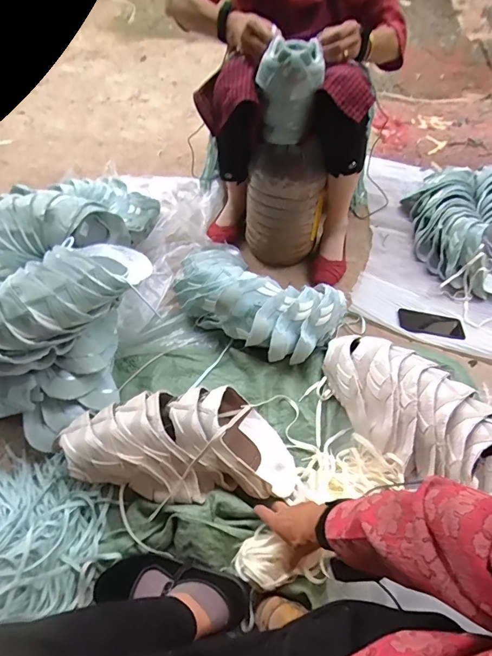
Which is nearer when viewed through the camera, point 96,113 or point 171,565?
point 171,565

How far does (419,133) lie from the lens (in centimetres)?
190.8

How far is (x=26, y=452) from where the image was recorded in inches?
30.70

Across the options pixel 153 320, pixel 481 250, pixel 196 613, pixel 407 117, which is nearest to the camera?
pixel 196 613

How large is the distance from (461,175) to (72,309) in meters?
1.24

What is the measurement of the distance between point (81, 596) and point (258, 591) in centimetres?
28.6

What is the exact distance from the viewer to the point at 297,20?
1054 mm

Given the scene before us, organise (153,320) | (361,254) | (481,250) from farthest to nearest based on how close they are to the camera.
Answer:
(361,254), (481,250), (153,320)

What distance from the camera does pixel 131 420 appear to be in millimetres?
678

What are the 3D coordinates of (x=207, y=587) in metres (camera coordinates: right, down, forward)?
(-0.056, 0.378, 0.570)

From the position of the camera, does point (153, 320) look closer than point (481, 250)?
Yes

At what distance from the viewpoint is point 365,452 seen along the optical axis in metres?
0.71

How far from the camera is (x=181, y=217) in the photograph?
1.18 meters

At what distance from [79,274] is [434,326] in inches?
34.62

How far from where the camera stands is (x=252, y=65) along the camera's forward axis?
0.87 meters

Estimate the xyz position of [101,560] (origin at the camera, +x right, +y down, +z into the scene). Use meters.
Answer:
(-0.243, 0.391, 0.659)

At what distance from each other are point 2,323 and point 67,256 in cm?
16.2

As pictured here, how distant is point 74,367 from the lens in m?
0.76

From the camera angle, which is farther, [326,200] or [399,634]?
[326,200]

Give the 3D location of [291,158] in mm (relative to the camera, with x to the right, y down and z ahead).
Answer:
(109, -410, 949)

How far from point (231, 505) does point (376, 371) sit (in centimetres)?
35.5

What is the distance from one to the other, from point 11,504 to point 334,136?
985mm

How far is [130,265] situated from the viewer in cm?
88.8
